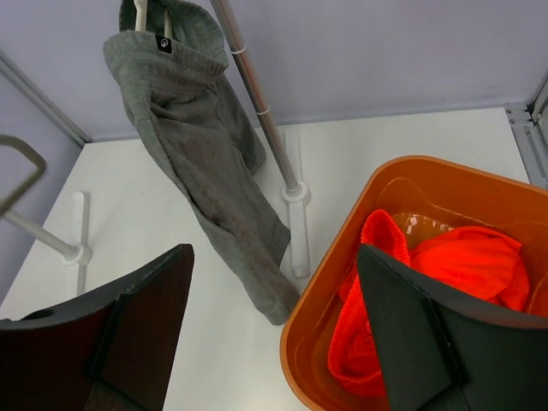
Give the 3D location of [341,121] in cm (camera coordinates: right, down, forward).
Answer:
(15.3, -21.2, 80.5)

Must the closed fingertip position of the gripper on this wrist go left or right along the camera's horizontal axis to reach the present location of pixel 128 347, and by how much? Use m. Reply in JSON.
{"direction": "left", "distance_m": 0.038}

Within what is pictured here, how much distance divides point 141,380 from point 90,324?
0.035 meters

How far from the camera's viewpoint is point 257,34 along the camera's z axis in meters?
0.667

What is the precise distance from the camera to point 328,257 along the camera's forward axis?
1.492 ft

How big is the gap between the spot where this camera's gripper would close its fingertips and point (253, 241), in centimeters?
30.3

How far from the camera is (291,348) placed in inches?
16.83

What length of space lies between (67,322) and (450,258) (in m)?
0.530

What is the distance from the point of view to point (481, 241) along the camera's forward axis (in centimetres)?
49.9

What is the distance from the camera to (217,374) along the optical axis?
1.853 feet

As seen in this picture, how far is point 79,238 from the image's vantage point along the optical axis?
0.770 meters

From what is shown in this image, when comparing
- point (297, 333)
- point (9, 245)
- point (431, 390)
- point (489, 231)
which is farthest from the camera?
point (9, 245)

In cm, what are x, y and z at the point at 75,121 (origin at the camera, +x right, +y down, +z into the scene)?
(-57.4, -25.0, 94.5)

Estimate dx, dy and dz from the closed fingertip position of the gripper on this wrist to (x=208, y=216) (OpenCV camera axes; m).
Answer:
(-0.072, -0.012, 0.212)

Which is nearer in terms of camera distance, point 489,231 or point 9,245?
point 489,231

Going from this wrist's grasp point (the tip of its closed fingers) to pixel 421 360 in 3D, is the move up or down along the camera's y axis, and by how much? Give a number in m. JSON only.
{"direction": "down", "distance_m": 0.020}

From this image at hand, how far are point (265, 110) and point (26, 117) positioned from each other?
2.357 feet

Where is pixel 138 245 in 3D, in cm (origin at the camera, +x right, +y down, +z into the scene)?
(-31.0, 8.1, 74.5)

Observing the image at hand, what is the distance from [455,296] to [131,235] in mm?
779

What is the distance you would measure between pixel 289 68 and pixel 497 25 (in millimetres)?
395

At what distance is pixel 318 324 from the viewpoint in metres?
0.509

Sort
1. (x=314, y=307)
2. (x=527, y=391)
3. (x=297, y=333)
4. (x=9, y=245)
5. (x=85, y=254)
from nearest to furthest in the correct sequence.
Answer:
1. (x=527, y=391)
2. (x=297, y=333)
3. (x=314, y=307)
4. (x=85, y=254)
5. (x=9, y=245)

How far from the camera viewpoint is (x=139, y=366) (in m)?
0.095

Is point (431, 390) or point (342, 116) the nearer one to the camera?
point (431, 390)

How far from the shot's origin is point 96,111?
901mm

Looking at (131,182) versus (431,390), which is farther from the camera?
(131,182)

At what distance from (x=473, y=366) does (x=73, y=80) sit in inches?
38.90
